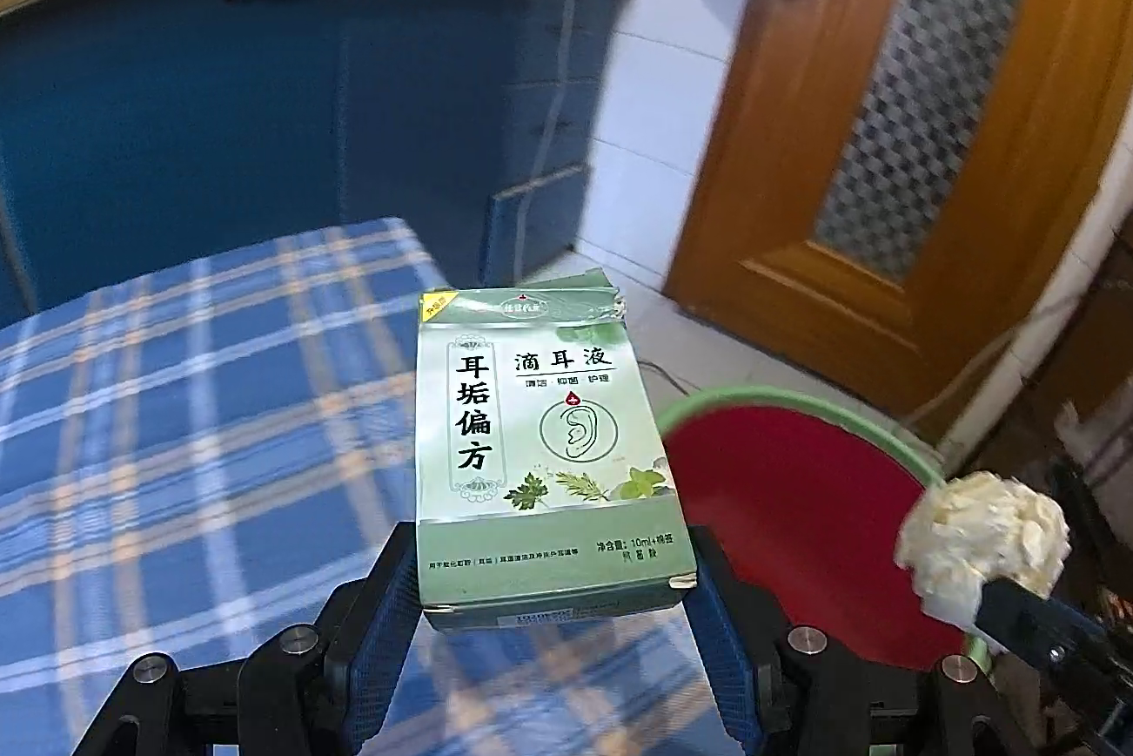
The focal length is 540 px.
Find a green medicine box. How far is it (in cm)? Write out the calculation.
Pixel: (549, 444)
Opposite edges: (415, 469), (659, 437)
Span in pixels = √((659 − 415)² + (469 − 437)²) = 246 px
Real span ≈ 5.5 cm
Depth = focal length × real span ÷ span in pixels = 540 × 5.5 ÷ 246 = 12.1 cm
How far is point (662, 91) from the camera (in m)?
1.116
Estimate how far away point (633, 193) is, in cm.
131.4
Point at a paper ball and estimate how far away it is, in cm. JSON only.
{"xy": [980, 540], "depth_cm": 12.6}
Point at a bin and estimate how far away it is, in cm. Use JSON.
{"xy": [797, 496], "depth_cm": 38.3}
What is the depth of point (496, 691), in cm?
16.5
